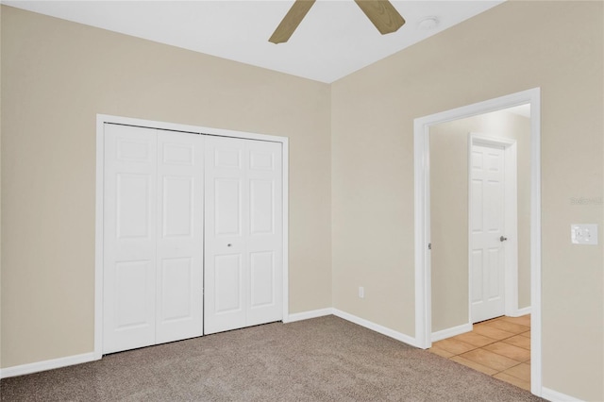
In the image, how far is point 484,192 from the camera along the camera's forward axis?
4293mm

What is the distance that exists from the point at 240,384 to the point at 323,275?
1.98 metres

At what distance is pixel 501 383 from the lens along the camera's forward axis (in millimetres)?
2670

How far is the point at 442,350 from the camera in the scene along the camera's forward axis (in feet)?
10.9

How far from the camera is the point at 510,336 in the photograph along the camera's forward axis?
12.2 ft

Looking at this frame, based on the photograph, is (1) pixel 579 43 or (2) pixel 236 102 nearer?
(1) pixel 579 43

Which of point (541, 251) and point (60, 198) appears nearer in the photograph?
point (541, 251)

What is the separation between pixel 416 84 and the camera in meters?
3.44

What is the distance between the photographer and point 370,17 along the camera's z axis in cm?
223

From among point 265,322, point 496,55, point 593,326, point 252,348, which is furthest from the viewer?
point 265,322

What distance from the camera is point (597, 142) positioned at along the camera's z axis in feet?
7.29

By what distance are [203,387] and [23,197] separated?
203cm

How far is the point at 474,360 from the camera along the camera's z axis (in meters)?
3.12

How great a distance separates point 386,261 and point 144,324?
2413 millimetres

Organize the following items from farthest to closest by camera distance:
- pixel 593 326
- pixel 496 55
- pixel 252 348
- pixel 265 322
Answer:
pixel 265 322 > pixel 252 348 > pixel 496 55 > pixel 593 326

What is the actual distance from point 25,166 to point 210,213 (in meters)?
1.56

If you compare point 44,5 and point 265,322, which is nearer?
point 44,5

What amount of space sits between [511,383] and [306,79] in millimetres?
3601

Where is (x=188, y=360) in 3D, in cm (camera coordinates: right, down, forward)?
(-96, 134, 304)

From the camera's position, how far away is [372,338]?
360 centimetres

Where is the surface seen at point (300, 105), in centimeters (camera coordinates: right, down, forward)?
(-2, -114, 430)

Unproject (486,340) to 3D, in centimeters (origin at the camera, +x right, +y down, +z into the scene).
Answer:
(184, 139, 361)

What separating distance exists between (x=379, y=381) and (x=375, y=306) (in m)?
1.23
